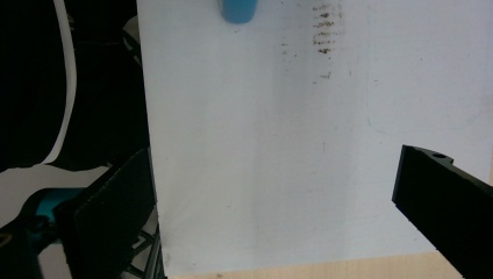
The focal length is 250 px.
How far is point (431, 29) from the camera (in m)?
0.346
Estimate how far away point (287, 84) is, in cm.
33.9
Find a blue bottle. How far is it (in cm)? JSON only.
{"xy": [236, 13], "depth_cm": 28.7}
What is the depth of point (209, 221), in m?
0.358
